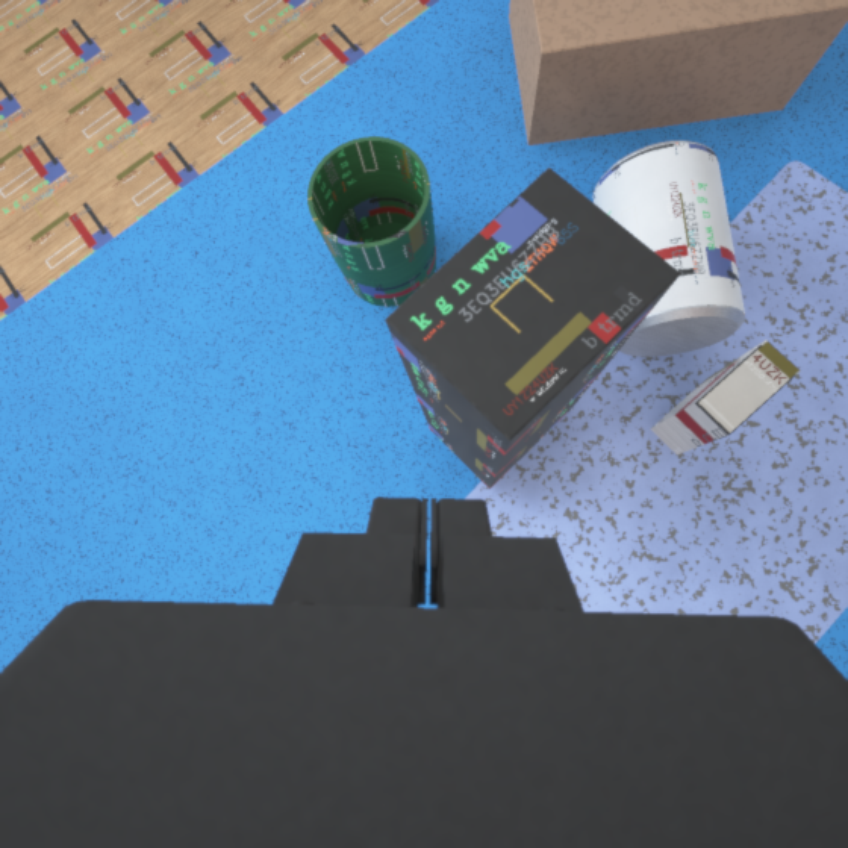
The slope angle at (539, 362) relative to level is 0°.
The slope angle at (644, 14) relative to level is 0°.
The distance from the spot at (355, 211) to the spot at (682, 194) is 20.6 cm.
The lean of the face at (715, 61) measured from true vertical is 0°.
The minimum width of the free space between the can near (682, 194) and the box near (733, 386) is 1.6 cm.
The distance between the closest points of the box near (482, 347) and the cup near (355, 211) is 7.4 cm.
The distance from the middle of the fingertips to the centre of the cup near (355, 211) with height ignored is 19.4 cm.
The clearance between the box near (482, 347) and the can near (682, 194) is 4.0 cm.
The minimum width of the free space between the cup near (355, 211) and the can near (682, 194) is 10.5 cm.
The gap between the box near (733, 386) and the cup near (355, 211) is 17.9 cm.
